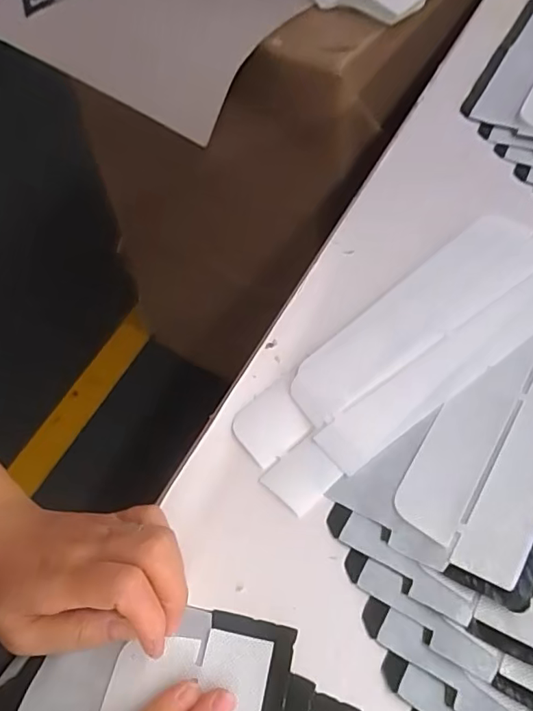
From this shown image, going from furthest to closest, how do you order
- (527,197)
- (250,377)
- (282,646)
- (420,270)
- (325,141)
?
1. (325,141)
2. (527,197)
3. (420,270)
4. (250,377)
5. (282,646)

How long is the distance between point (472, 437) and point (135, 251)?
3.069 feet

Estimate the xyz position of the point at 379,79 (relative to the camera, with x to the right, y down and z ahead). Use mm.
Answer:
(126, -298, 669)

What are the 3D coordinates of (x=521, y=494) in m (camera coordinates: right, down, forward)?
(0.134, 0.075, 0.273)

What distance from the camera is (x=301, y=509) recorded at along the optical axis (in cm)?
27.6

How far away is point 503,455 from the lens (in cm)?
28.8

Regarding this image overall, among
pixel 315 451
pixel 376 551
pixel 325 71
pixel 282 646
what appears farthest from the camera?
pixel 325 71

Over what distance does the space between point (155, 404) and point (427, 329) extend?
961mm

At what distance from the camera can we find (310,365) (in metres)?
0.33

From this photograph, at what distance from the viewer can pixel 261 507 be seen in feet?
0.91

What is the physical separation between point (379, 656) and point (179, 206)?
33.58 inches

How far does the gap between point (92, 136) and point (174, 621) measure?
1016 millimetres

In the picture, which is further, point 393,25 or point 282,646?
point 393,25

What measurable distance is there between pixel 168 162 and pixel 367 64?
0.41 m

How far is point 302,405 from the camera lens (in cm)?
31.4

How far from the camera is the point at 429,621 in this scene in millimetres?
237

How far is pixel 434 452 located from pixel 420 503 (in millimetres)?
34

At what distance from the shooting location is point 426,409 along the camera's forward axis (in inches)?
12.26

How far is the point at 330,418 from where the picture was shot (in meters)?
0.31

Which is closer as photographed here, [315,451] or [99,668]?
[99,668]

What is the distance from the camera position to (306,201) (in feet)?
2.55

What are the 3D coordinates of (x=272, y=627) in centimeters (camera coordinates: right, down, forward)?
(0.3, 13.2, 23.9)
